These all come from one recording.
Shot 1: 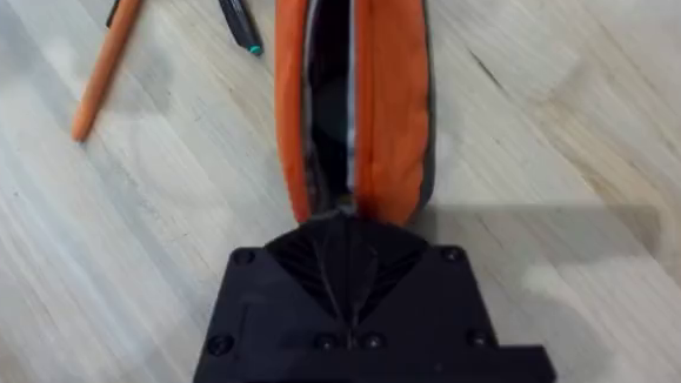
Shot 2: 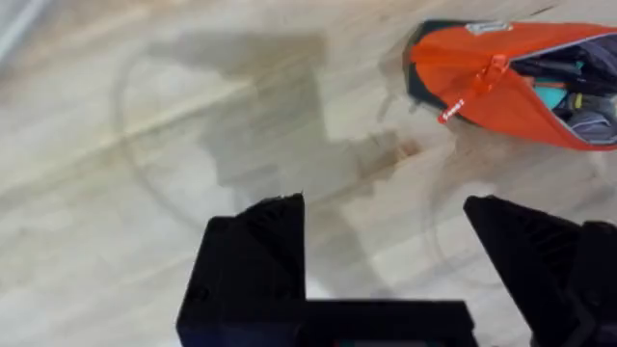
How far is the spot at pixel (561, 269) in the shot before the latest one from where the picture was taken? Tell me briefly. Around 25.1 cm.
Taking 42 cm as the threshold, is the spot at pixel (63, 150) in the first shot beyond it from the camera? no
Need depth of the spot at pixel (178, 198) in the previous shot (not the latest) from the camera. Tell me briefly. It's roughly 29.5 cm from the lens.
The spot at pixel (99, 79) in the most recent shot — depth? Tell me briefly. Estimated at 33.0 cm.
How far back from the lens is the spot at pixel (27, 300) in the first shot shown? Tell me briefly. Roughly 31.4 cm from the viewpoint.
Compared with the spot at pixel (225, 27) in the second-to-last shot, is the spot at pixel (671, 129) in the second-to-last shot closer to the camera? yes
